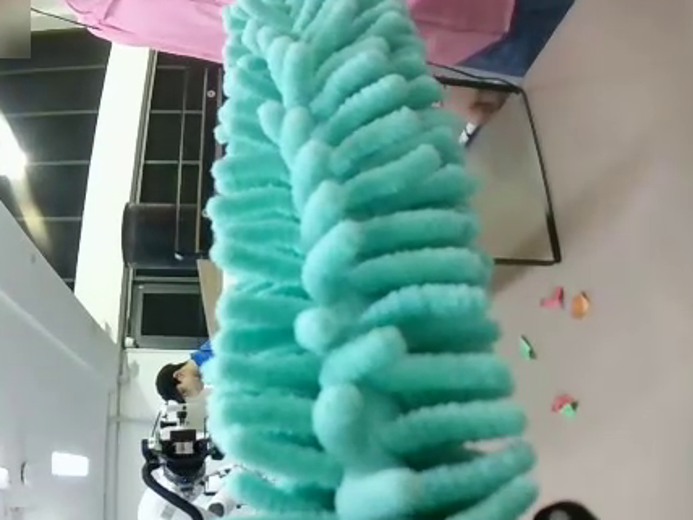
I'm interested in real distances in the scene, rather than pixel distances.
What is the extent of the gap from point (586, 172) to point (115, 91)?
5.642m

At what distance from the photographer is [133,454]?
16.079ft

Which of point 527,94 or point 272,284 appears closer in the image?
point 272,284

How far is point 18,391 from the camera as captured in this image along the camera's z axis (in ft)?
9.935

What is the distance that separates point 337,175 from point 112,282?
533.6 cm

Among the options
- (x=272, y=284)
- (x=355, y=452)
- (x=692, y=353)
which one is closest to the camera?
(x=355, y=452)

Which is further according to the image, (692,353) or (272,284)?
(692,353)

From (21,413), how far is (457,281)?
3.646 metres

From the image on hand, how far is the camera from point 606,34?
18.19 inches

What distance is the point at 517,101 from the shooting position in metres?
0.631

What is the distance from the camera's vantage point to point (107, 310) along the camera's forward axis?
4957 millimetres

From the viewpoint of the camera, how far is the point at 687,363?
0.364 metres

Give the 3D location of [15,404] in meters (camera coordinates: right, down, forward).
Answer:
(-1.909, 0.818, 2.973)

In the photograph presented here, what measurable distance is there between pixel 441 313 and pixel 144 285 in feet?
18.086

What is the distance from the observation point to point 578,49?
1.657ft

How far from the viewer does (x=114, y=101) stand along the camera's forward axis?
17.428 feet

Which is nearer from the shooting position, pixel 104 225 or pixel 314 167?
pixel 314 167

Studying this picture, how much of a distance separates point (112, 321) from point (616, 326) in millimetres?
4998

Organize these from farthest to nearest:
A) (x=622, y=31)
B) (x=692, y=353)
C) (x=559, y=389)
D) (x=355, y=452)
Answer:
(x=559, y=389)
(x=622, y=31)
(x=692, y=353)
(x=355, y=452)

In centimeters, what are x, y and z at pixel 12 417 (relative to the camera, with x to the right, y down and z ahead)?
(-190.5, 88.3, 291.8)

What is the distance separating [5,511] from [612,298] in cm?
339.7

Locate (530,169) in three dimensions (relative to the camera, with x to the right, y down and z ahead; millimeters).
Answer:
(195, -97, 603)

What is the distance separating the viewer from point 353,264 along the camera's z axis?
0.101 metres
